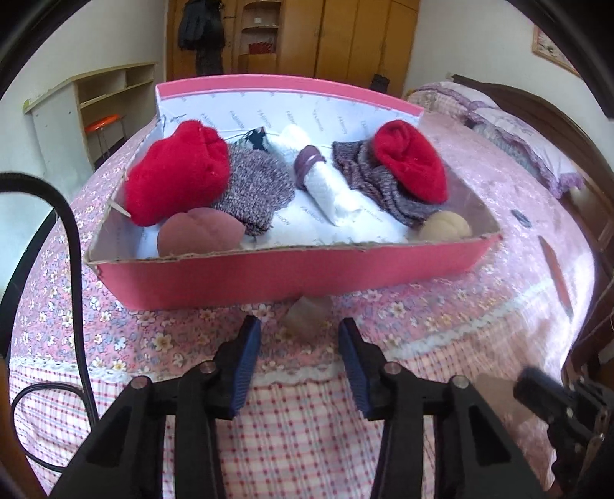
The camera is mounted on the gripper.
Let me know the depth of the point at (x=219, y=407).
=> 6.3 cm.
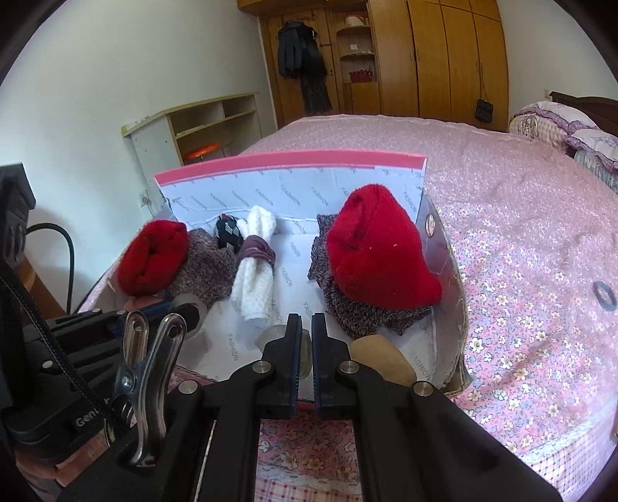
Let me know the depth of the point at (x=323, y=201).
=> 20.5 cm.
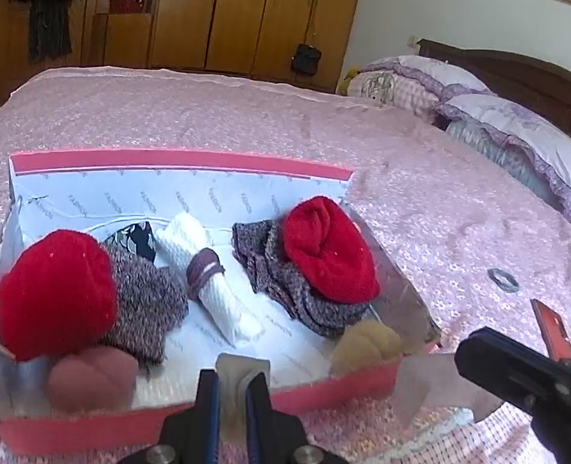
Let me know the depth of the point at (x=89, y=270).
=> 16.5 cm.
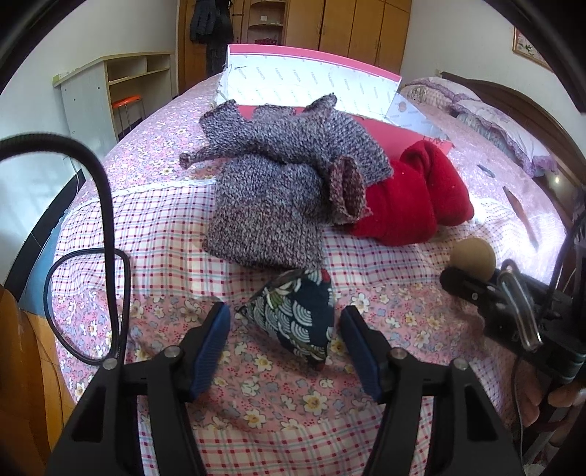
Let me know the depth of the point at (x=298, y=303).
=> 10.2 cm.
